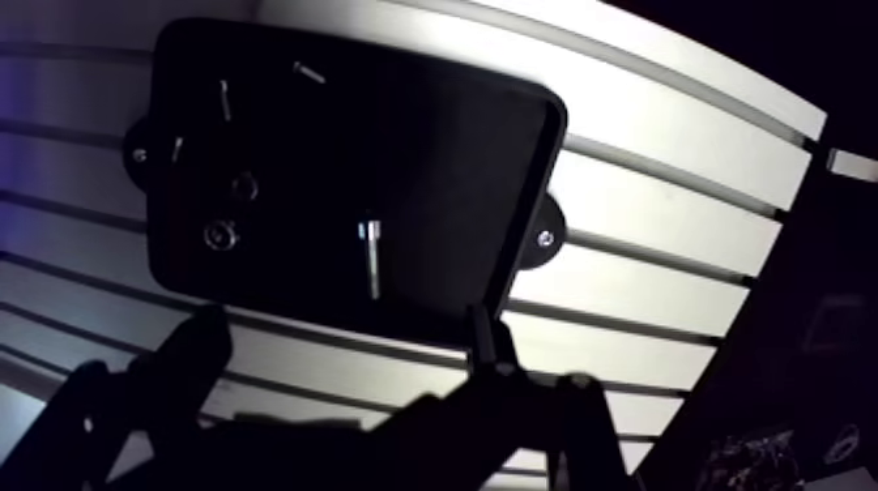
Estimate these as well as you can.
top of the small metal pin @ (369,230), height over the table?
1.7cm.
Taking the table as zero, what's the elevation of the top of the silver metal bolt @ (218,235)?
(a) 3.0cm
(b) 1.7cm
b
